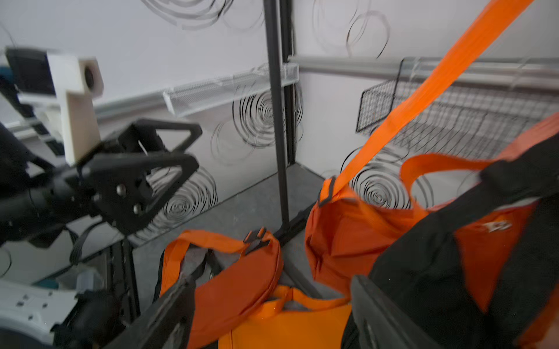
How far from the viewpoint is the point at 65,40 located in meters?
0.42

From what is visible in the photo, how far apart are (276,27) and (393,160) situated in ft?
1.65

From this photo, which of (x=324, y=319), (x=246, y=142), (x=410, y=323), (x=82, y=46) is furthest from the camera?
(x=246, y=142)

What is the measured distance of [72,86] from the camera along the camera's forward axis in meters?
0.16

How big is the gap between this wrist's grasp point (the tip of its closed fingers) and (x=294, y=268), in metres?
0.48

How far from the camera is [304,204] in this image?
2.373 feet

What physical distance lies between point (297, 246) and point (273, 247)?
122 mm

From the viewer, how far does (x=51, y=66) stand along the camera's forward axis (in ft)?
0.49

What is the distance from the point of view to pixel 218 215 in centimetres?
71.3

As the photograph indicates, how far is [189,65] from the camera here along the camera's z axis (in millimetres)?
582

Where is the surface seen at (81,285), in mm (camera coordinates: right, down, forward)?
(-526, 287, 534)

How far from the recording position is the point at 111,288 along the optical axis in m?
0.53

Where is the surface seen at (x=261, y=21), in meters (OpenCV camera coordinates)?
(-0.042, -0.481, 0.660)

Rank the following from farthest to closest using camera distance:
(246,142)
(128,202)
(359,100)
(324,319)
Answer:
1. (246,142)
2. (359,100)
3. (324,319)
4. (128,202)

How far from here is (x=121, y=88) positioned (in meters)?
0.51

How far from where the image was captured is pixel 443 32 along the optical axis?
1.338 ft

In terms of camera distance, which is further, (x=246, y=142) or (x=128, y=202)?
(x=246, y=142)

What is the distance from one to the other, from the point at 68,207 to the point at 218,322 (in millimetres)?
338

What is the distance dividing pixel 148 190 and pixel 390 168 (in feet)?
2.17

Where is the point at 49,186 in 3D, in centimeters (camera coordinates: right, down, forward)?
(-20.6, 1.1, 17.9)

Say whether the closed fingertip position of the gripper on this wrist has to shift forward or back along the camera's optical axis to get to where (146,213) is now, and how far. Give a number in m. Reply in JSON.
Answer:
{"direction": "forward", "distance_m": 0.082}

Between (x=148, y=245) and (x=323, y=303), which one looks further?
(x=148, y=245)

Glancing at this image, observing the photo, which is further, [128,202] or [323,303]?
[323,303]

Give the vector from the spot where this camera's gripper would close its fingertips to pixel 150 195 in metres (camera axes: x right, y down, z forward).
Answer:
(-0.119, -0.032, 0.092)

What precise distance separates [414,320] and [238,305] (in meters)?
0.34

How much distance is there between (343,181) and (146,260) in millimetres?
620

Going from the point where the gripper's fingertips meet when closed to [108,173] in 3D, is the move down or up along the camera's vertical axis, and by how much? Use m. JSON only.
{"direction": "up", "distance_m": 0.051}
